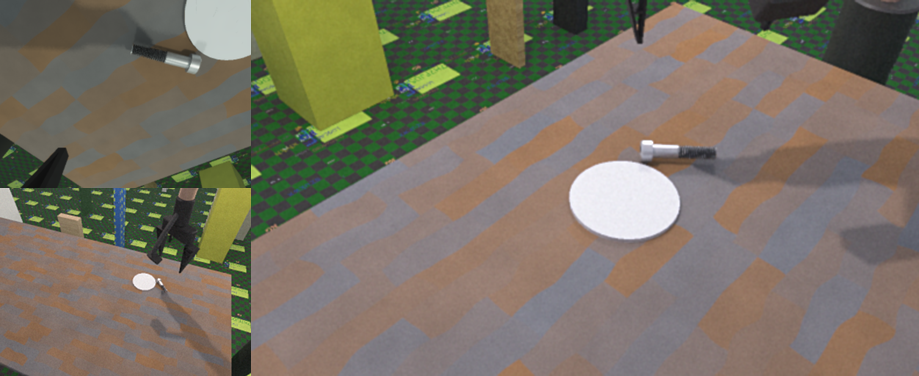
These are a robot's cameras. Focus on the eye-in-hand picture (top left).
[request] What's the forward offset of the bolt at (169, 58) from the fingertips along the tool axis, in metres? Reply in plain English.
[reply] The fingertips would come level with the bolt at (169, 58) after a forward move of 0.104 metres.
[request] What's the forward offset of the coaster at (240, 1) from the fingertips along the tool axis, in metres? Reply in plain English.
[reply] The fingertips would come level with the coaster at (240, 1) after a forward move of 0.114 metres.
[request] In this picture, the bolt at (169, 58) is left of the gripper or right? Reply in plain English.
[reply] Relative to the gripper, the bolt at (169, 58) is on the right.
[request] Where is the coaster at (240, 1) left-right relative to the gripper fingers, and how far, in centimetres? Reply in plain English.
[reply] The off-center distance of the coaster at (240, 1) from the gripper centerline is 6.8 centimetres right.
